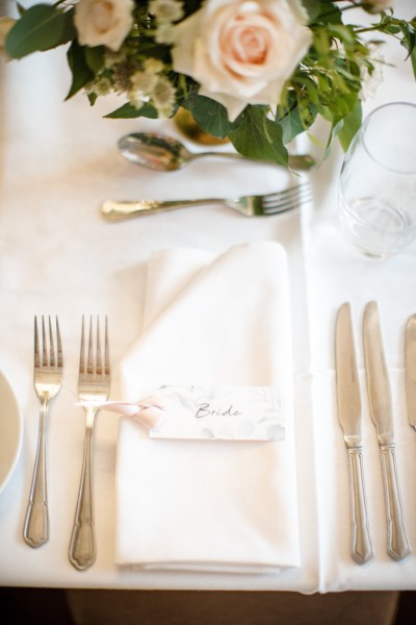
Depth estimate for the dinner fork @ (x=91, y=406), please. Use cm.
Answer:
about 62.0 cm
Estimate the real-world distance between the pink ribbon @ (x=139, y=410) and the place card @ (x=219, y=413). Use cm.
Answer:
about 5.8 cm
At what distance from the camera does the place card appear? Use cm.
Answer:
about 62.1 cm
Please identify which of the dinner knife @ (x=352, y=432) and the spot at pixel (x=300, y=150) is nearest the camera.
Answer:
the dinner knife @ (x=352, y=432)
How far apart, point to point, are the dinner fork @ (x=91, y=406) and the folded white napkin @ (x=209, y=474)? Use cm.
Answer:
about 9.8 cm
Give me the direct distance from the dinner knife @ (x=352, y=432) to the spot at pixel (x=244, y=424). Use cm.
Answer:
about 8.6 cm
